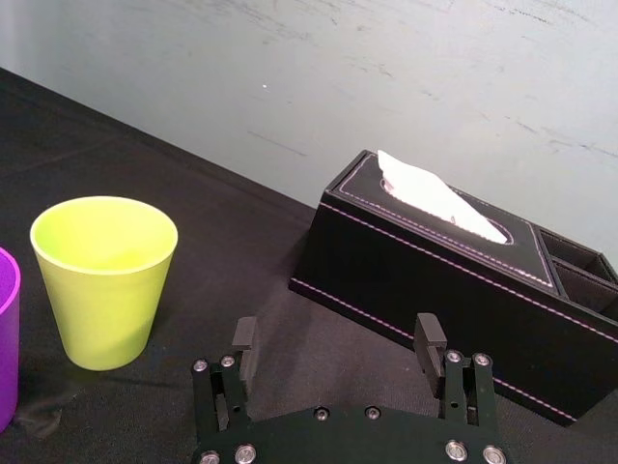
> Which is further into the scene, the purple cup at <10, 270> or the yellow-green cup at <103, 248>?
yellow-green cup
